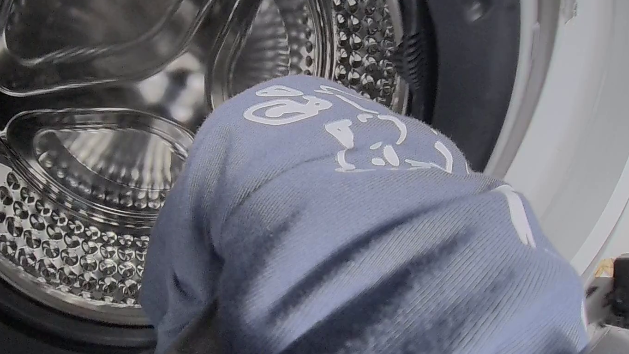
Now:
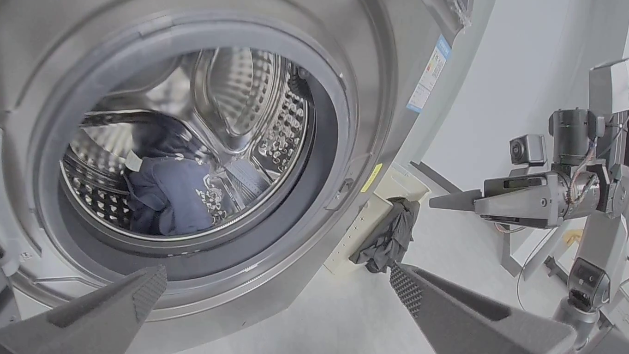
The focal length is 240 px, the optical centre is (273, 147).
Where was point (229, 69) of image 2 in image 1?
[261, 64]
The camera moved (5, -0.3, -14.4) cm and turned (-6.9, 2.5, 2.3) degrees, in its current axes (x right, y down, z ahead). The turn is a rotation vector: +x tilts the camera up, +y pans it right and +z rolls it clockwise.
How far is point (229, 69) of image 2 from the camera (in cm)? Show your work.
Match in image 1: (261, 64)
Lens distortion: small
Without the rotation = (261, 64) rotated by (6.9, -2.5, -2.3) degrees = (245, 31)
Shift in y = 31 - 69 = -38 px
Pixels from centre = 31 - 147 = -116 px
Depth = (focal length * move down - pixels from centre * move ahead) / shift = (240 * (-0.3) - (-116) * (-14.4)) / (-38) = (-72 - 1670.4) / (-38) = -1742.4 / (-38) = 45.9 cm
